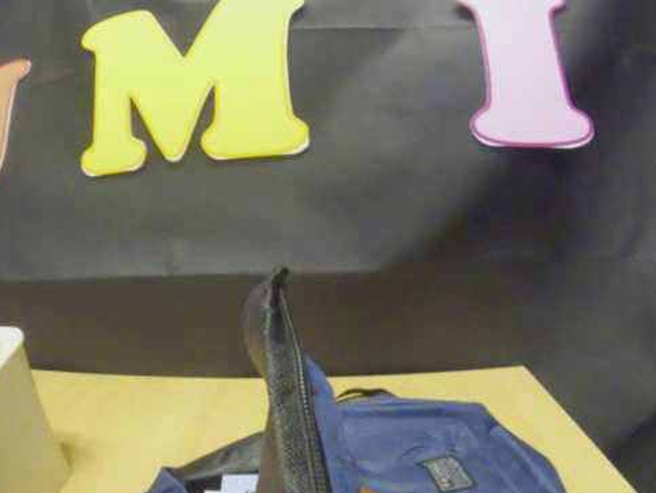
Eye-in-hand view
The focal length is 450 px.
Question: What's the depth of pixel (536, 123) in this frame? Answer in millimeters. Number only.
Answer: 493

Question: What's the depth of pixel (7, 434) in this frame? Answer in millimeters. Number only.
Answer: 273

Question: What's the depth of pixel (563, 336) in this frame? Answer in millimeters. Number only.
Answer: 581

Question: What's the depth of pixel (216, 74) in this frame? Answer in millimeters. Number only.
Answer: 562

